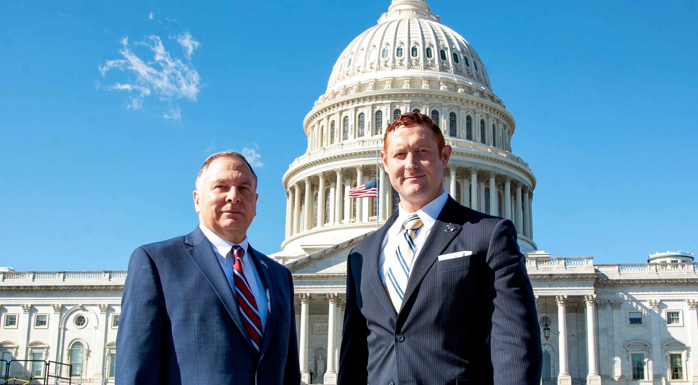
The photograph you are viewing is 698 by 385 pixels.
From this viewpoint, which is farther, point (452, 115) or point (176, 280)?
point (452, 115)

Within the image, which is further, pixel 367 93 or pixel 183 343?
pixel 367 93

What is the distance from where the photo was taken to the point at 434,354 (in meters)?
6.32

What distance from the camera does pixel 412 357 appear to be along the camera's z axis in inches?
252

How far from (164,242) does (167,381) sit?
1.28 metres

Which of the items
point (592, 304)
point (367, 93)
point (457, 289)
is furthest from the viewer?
point (367, 93)

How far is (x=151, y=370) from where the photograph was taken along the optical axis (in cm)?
639

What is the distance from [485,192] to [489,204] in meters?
1.55

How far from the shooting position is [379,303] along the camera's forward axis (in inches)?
267

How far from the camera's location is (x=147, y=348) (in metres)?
6.42

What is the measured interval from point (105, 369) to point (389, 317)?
59050 mm

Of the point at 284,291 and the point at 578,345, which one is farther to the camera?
the point at 578,345

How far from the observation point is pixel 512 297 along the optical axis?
6.13 metres

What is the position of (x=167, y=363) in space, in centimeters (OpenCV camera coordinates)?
(-155, 146, 664)

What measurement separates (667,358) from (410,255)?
5392 centimetres

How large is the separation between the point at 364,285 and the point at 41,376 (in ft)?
199

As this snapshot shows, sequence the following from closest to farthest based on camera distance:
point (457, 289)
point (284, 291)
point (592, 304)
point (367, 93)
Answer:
point (457, 289), point (284, 291), point (592, 304), point (367, 93)

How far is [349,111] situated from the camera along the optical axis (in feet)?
257

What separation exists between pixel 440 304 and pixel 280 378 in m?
1.70

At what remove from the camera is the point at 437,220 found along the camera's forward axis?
6.86 meters

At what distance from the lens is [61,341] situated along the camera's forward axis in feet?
202

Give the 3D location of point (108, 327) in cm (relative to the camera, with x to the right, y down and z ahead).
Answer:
(-1915, 1073, 6191)

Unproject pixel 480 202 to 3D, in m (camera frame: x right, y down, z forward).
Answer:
(12.29, 0.89, 72.56)
